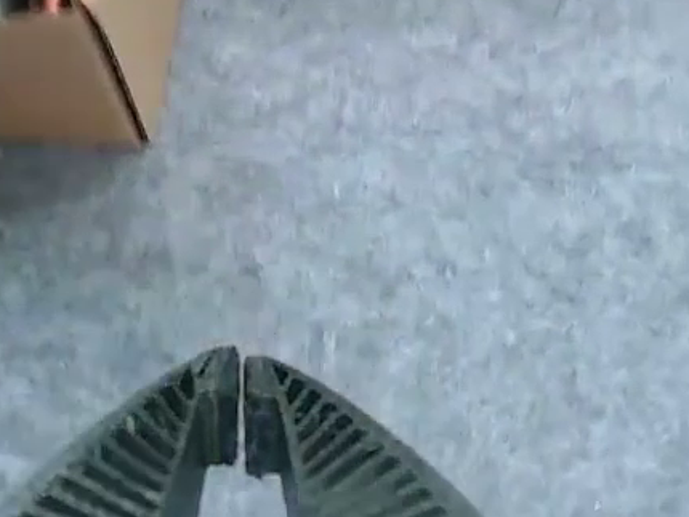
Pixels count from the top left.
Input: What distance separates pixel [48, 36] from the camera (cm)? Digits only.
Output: 17.5
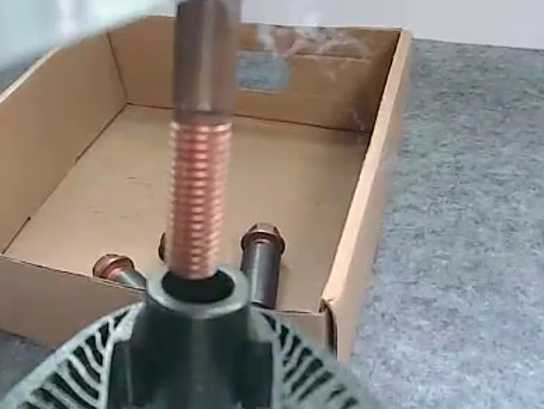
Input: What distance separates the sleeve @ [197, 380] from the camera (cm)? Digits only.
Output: 11.1
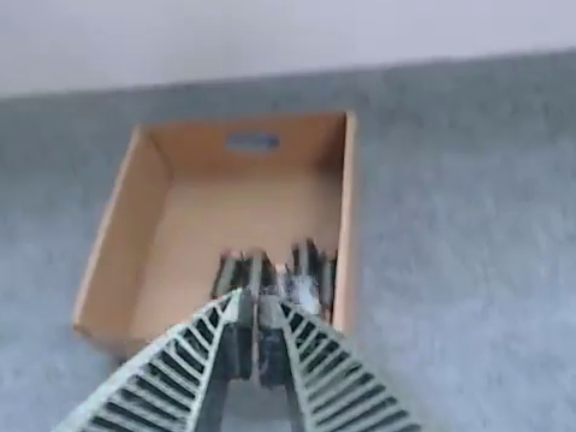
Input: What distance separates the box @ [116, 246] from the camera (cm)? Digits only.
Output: 42.3
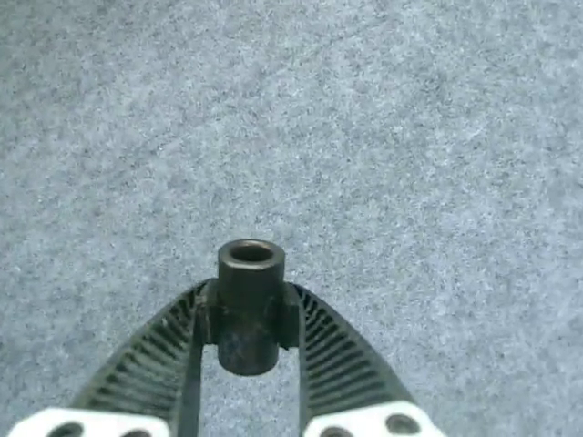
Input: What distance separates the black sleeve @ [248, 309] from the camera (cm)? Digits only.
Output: 11.3
